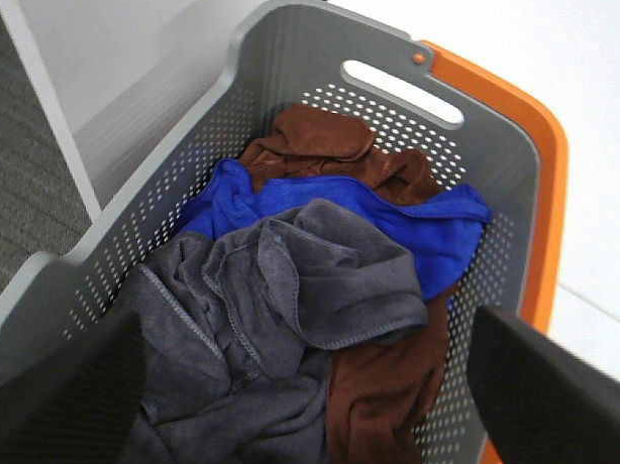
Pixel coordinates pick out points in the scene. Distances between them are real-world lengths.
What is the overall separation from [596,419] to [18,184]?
147.1cm

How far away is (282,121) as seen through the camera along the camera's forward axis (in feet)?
1.572

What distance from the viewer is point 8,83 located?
4.726 feet

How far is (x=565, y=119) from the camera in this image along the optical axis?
2.234ft

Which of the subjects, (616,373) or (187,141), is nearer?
(187,141)

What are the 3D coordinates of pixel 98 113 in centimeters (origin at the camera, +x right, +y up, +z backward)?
(-18.6, 10.5, -43.7)

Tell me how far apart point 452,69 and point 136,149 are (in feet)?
1.084

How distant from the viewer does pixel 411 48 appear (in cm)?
40.6

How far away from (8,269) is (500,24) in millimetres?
1174

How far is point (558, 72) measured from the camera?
72.7 cm

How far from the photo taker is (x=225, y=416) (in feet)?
1.134

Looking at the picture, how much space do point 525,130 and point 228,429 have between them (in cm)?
32.1

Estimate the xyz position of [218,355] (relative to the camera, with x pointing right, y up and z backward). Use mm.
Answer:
(-67, -91, -371)

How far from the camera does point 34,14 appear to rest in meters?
0.318

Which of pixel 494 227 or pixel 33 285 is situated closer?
pixel 33 285

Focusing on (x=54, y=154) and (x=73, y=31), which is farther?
(x=54, y=154)

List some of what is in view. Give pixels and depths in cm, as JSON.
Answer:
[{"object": "grey perforated basket", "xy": [289, 53], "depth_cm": 44.3}, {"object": "dark navy-grey towel", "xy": [279, 337], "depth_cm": 37.8}, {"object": "brown cloth", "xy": [323, 139], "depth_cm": 47.3}, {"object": "blue cloth", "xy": [419, 220], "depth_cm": 44.8}]

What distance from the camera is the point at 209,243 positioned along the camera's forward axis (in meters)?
0.403
